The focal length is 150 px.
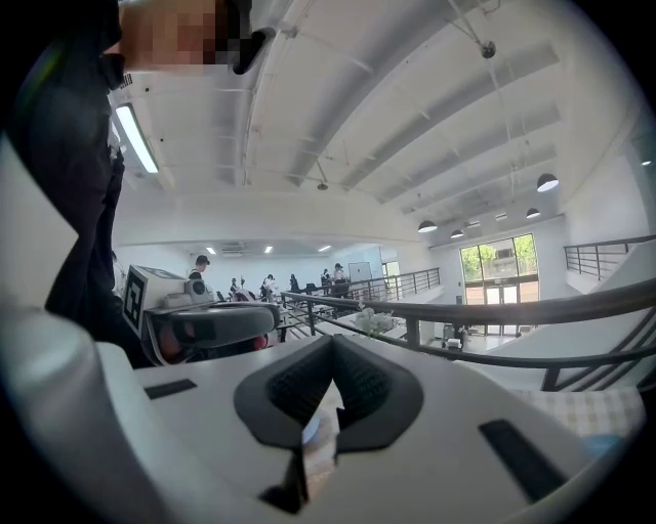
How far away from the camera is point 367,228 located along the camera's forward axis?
4.76m

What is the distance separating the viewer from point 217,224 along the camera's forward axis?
280.7 centimetres

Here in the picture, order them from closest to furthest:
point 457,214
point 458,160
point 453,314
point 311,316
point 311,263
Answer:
point 453,314 → point 311,316 → point 458,160 → point 457,214 → point 311,263

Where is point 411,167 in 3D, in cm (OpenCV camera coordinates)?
(212.1, -248.3, 348.2)

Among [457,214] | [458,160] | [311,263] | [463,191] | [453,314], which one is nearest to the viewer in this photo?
[453,314]

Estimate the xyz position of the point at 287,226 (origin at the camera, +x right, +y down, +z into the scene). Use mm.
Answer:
(-1041, -801, 3527)

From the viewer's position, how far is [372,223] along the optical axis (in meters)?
4.91

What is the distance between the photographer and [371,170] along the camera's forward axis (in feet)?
11.20

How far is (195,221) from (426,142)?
206.92 inches

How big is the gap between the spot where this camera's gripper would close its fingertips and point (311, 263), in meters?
7.78

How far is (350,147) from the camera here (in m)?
2.85

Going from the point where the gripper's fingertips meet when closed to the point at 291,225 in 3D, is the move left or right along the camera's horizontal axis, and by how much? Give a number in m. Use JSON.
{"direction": "left", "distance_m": 0.949}

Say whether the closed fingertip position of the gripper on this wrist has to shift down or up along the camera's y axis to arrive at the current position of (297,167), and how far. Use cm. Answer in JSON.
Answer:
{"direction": "up", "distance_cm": 216.7}

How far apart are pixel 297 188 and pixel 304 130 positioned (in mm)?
1591

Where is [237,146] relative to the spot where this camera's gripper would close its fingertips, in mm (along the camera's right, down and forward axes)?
(-1516, -1893, 1829)

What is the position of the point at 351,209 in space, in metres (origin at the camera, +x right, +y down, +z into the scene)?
(0.589, -1.560, 4.542)

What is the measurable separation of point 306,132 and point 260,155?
102.2cm

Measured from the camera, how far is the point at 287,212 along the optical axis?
3.57 metres

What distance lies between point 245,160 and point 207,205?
141.3cm

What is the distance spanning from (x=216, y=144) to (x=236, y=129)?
2.162 feet

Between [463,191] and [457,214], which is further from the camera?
[457,214]

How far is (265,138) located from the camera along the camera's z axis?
2.21 metres

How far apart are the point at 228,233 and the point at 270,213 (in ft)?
3.42

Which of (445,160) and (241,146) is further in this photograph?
(445,160)

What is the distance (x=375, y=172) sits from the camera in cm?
371.6

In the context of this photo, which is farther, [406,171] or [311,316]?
[406,171]

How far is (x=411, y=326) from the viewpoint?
73.7 cm
